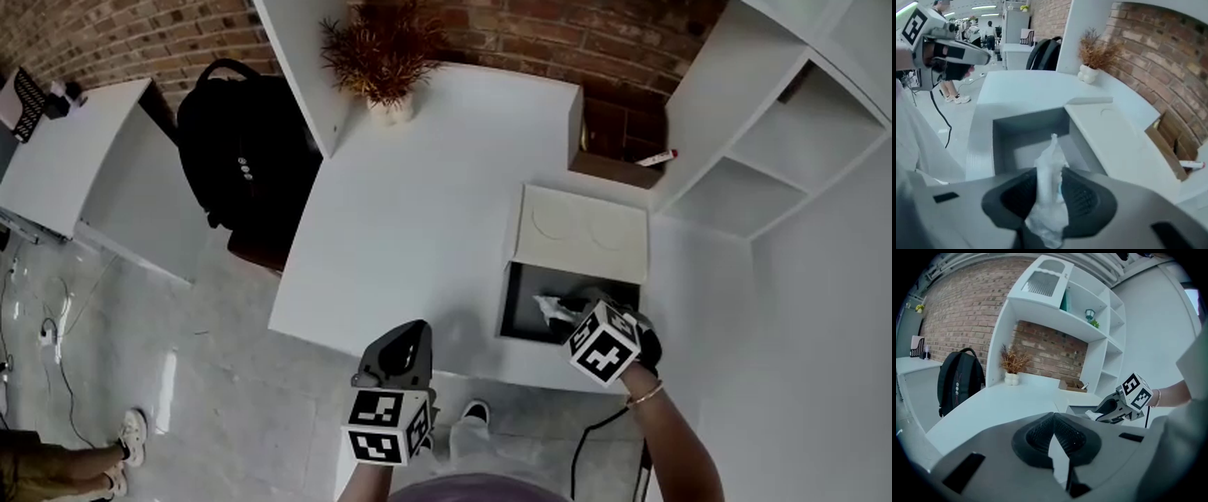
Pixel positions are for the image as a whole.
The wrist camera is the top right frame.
Q: distance between the open box at pixel 1032,122 and the point at 977,76 (inches)?
Answer: 101.1 inches or so.
Tell me the distance between the camera and the open box at pixel 1032,122. Measure in inches.
Answer: It's about 6.8 inches away.
Judge whether the point at 977,76 lies more than 34 inches away from the camera. Return a boolean.
Answer: True
the depth at the point at 972,62 (inches)?
Answer: Estimated at 4.7 inches.
